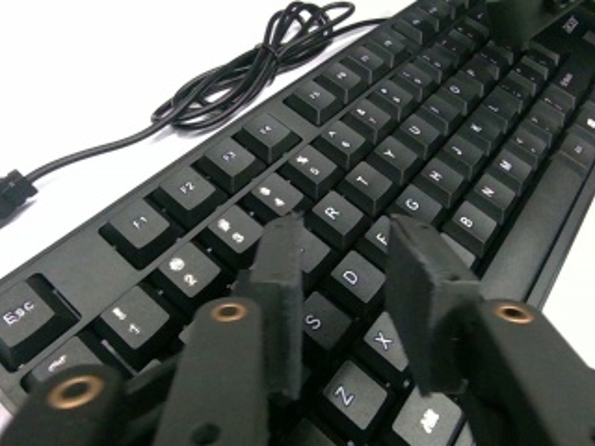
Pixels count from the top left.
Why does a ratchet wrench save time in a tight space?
It can turn a bolt with short back-and-forth swings without being lifted off and refitted each time.

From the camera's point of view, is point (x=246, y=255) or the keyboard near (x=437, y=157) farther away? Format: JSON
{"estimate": "keyboard near (x=437, y=157)"}

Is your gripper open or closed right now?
The gripper is open, with a gap between its fingers.

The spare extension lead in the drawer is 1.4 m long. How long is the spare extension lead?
1.4 m

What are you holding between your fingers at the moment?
Nothing

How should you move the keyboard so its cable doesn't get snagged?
Lift it gently, keeping the cable clear

